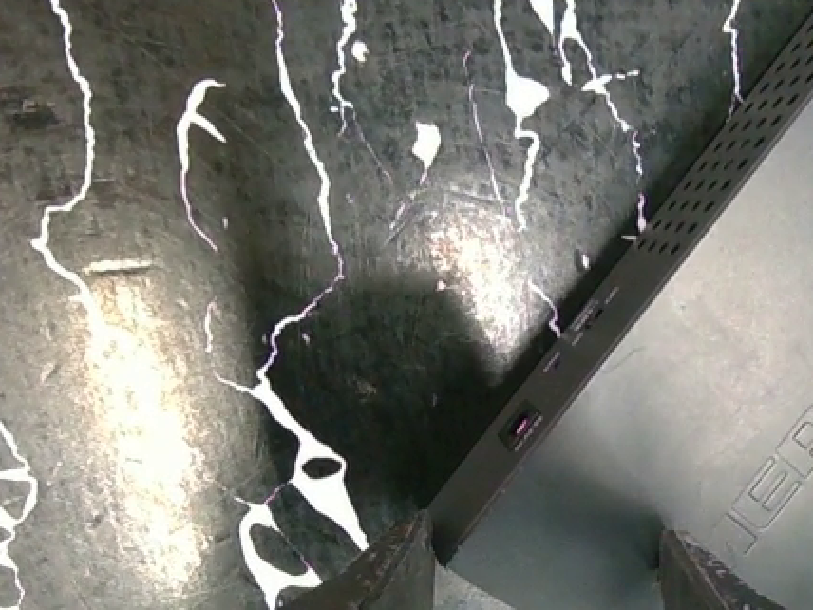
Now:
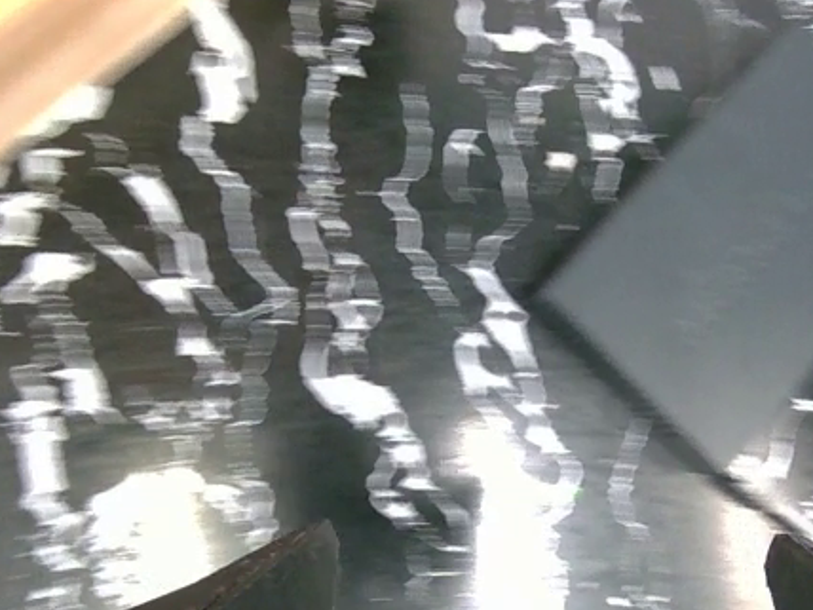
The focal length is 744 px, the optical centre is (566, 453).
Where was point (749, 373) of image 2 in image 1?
[774, 570]
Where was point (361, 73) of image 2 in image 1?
out of view
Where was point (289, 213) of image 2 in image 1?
out of view
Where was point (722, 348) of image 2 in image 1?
[732, 538]
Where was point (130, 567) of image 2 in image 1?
out of view
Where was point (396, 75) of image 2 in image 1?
out of view
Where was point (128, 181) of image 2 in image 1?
out of view
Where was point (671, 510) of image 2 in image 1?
out of view
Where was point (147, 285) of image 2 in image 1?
out of view
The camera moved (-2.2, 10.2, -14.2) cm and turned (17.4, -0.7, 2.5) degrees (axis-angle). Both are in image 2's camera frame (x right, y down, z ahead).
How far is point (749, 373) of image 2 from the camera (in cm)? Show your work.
Match in image 1: (774, 570)
Lens distortion: small
Corrected for the turn = (774, 570) rotated by (-17.4, 0.7, -2.5) degrees = (816, 811)
Disparity in y = 811 - 373 = 438 px
Pixels from centre = 811 - 453 = 358 px
Depth = (focal length · move down - pixels from centre · move ahead) / disparity = (744 · 10.2 - 358 · (-14.2)) / 438 = (7588.8 - (-5083.6)) / 438 = 12672.4 / 438 = 28.9 cm
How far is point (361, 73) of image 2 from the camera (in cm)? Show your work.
Match in image 1: out of view, so can't triangulate
Depth by eye ≈ 26.6 cm
